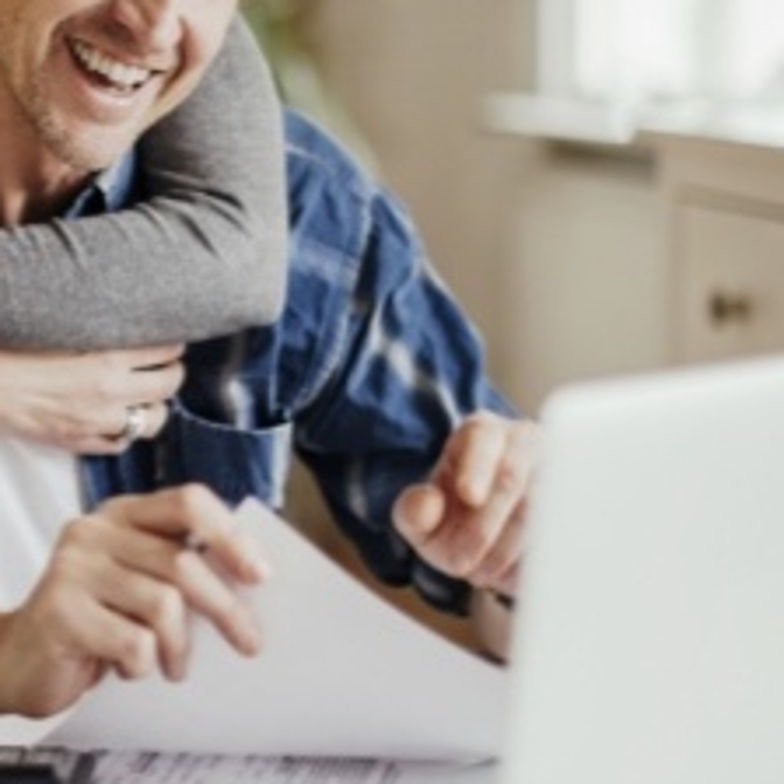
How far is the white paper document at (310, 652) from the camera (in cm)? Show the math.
Opposite edges: (58, 722), (501, 737)
True size ≈ 20.5 cm
Apparent size = √((501 - 58)² + (737 - 722)²) = 443 px
Focal length ≈ 4290 px
Depth = focal length · true size / apparent size = 4290 · 20.5 / 443 = 198.5 cm
